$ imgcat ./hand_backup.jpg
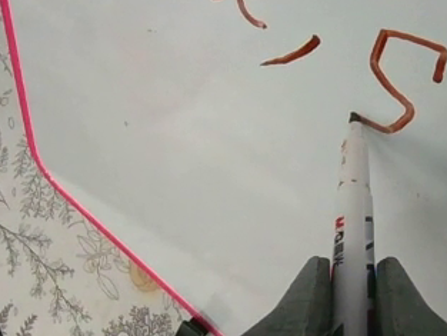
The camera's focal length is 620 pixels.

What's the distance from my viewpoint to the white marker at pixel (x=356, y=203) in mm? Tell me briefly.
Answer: Around 149 mm.
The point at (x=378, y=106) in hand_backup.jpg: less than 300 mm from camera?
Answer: Yep.
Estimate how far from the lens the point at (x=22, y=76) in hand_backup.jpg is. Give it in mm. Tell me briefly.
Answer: About 348 mm from the camera.
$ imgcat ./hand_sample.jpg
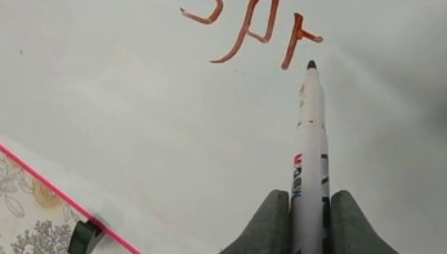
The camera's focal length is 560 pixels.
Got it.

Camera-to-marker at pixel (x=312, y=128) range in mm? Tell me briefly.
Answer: Roughly 156 mm.
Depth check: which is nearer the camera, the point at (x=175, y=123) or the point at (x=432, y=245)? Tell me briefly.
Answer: Should be the point at (x=432, y=245).
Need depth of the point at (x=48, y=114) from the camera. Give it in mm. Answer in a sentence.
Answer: It's 344 mm away.
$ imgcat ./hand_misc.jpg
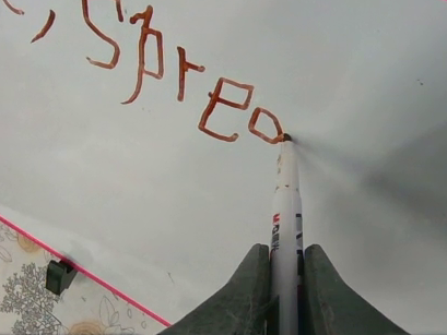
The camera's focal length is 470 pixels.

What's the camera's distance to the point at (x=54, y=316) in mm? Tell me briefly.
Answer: 413 mm from the camera.
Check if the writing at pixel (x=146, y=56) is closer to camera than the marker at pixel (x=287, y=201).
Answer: Nope.
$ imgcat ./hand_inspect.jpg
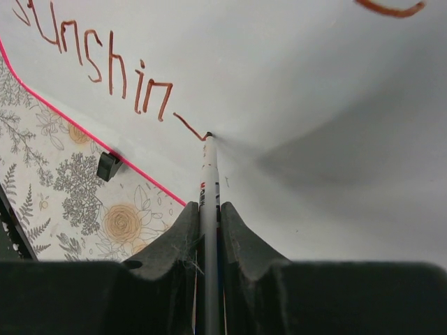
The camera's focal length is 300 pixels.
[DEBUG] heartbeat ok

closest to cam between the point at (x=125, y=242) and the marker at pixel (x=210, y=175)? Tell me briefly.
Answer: The marker at pixel (x=210, y=175).
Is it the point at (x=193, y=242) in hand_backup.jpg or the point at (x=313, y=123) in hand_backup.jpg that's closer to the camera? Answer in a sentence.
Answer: The point at (x=313, y=123) in hand_backup.jpg is closer to the camera.
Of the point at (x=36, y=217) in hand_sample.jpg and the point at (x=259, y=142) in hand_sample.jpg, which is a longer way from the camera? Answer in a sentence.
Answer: That's the point at (x=36, y=217) in hand_sample.jpg.
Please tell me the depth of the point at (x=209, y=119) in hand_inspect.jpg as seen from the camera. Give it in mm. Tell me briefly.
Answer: Around 178 mm.
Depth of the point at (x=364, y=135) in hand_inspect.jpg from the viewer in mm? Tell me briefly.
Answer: Depth: 133 mm.
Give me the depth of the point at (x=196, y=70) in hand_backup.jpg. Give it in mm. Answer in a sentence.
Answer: It's roughly 232 mm from the lens.
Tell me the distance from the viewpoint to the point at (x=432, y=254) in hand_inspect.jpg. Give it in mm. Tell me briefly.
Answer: Depth: 154 mm.
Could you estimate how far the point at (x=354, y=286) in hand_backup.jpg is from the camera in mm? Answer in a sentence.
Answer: It's roughly 125 mm from the lens.
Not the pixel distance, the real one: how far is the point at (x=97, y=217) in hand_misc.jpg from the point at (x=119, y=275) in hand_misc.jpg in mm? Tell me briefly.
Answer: About 60 mm, straight-line.
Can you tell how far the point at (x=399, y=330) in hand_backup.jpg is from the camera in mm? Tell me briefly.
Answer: About 92 mm.
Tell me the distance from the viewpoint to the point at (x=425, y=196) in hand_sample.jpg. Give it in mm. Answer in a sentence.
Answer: That's 207 mm.
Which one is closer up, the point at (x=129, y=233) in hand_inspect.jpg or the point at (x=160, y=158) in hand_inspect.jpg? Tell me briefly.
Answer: Should be the point at (x=160, y=158) in hand_inspect.jpg.
